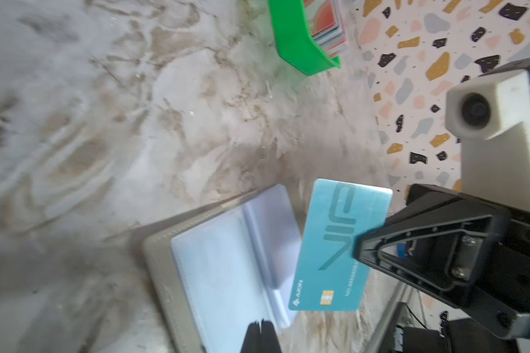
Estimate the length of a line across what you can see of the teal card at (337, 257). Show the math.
Real size: about 8.4 cm
Opposite edges: (326, 311), (354, 184)
Apparent size = sqrt((354 - 326)^2 + (311 - 184)^2) = 130 px
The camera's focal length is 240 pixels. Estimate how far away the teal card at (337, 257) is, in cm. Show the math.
Depth = focal length * real size / apparent size = 240 * 8.4 / 130 = 15.5 cm
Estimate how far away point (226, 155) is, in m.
0.180
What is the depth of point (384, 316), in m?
0.395
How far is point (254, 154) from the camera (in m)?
0.206
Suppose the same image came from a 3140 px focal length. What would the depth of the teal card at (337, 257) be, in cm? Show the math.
Depth = focal length * real size / apparent size = 3140 * 8.4 / 130 = 202.9 cm
